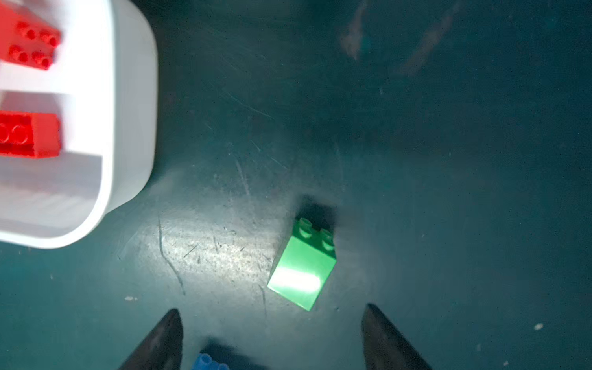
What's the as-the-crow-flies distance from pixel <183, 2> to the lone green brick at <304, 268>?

around 7.4 inches

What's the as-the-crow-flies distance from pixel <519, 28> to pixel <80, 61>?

around 11.8 inches

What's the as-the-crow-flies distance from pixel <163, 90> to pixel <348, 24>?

around 5.3 inches

